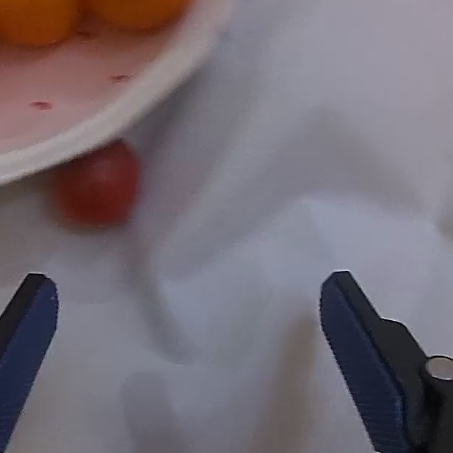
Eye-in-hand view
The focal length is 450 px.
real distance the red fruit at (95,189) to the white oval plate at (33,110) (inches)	2
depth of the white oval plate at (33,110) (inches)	7
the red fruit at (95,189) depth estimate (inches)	6
